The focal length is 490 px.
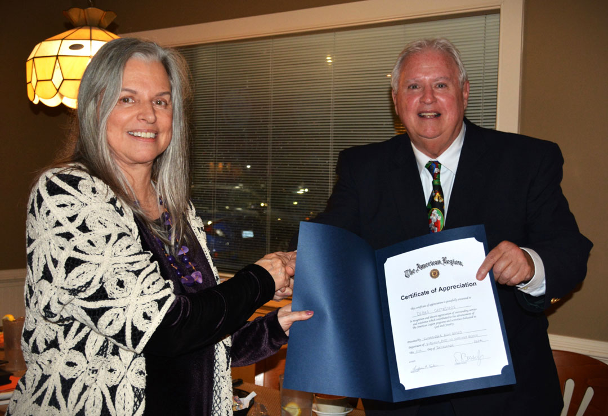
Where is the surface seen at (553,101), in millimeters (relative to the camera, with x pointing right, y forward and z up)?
(1427, 2826, 609)

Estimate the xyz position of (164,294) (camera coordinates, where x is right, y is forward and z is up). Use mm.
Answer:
(-323, 1144, -201)

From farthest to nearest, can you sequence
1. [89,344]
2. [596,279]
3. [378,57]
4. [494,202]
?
[378,57]
[596,279]
[494,202]
[89,344]

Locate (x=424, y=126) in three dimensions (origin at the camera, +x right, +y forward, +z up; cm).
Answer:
(44, 180, 30)

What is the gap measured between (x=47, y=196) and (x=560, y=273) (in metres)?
1.40

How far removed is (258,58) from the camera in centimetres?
389

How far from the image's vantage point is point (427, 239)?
130 cm

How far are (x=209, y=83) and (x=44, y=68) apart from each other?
1.75 m

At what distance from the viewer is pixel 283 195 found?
3.82m

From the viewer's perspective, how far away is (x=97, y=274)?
3.58 feet

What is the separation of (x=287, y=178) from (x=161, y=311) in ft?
8.93

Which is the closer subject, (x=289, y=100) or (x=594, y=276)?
(x=594, y=276)

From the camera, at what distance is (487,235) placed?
164cm

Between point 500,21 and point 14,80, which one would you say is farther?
point 14,80

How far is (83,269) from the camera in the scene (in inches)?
42.8

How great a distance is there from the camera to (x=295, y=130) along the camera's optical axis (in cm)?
378

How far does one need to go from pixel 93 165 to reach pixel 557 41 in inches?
103

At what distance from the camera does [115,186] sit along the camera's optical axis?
130 centimetres

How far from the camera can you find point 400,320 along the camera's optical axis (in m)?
1.30

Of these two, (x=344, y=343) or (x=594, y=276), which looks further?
(x=594, y=276)

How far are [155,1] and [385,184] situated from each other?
3273 millimetres

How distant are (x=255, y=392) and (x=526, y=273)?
1130 mm

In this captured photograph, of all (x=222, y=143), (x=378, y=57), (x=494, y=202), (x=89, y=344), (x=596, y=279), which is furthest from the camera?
(x=222, y=143)
